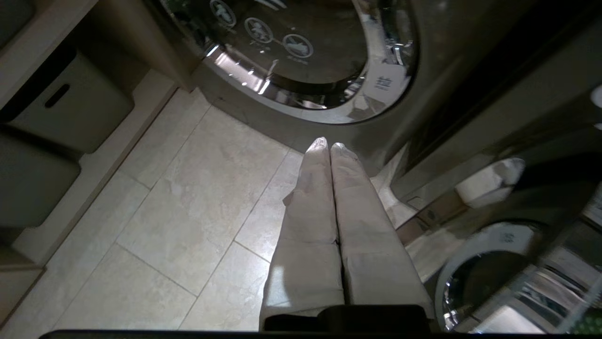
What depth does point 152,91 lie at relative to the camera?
114.2 centimetres

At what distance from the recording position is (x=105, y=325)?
0.971m

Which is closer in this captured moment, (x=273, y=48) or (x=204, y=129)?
(x=273, y=48)

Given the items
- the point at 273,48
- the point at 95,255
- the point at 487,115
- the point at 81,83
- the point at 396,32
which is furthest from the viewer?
the point at 95,255

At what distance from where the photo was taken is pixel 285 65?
591 millimetres

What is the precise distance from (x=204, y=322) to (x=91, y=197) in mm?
596

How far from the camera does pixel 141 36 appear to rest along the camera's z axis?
3.022 ft

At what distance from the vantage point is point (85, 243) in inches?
41.44

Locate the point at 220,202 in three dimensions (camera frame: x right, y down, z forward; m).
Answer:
(-0.272, 0.095, 1.048)

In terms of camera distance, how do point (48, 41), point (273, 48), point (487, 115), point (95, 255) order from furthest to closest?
point (95, 255) → point (48, 41) → point (273, 48) → point (487, 115)

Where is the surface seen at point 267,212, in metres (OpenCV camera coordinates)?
(-0.108, 0.127, 1.030)

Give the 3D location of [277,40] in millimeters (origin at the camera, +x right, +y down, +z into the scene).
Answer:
(-39, -235, 531)

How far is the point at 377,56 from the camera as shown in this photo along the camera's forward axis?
1.368 feet

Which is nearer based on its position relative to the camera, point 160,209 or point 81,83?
point 81,83

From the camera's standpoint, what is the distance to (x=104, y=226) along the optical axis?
1062 millimetres

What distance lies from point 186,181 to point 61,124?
402mm

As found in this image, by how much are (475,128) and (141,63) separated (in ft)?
3.918

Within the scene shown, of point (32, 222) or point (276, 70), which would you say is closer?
point (276, 70)

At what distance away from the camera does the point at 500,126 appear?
1.402ft

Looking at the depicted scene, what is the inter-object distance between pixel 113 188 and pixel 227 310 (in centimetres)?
60.2

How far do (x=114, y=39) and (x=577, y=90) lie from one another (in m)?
1.317

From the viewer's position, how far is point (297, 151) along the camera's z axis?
42.36 inches

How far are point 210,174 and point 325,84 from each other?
64.5cm
